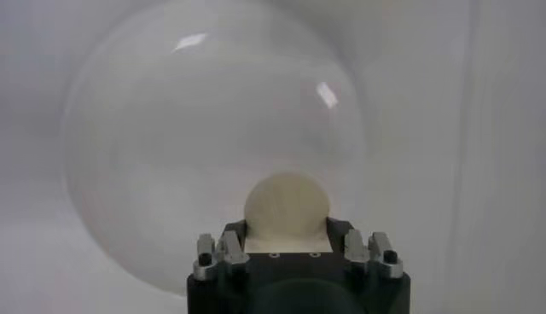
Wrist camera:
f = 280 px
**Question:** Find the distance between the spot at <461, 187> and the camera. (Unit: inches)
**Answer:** 16.0 inches.

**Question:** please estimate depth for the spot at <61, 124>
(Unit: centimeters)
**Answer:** 26.7 centimeters.

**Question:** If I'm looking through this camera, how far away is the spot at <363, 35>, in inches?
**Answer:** 13.5 inches.

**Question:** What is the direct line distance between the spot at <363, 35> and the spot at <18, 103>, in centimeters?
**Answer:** 36.9 centimeters.

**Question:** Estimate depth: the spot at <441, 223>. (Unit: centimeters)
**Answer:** 40.8 centimeters.

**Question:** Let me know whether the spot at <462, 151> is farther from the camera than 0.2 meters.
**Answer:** Yes.

